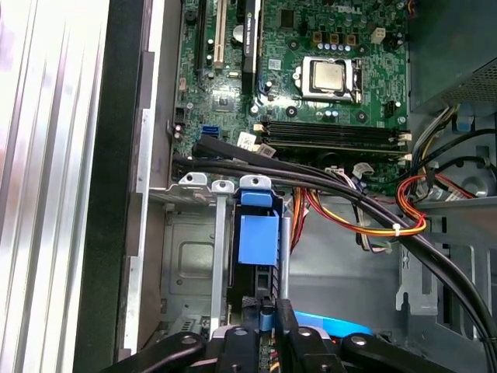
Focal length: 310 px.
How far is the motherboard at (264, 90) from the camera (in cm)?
33.1
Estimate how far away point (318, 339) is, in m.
0.102
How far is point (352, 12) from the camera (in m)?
0.336
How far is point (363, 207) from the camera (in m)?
0.253
